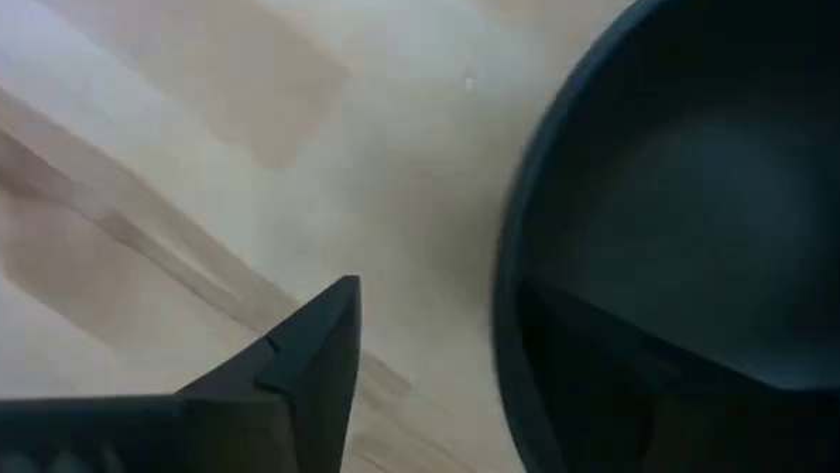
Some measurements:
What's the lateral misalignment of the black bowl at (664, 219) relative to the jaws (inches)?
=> right by 2.7
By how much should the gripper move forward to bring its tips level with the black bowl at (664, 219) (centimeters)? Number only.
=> 3.6
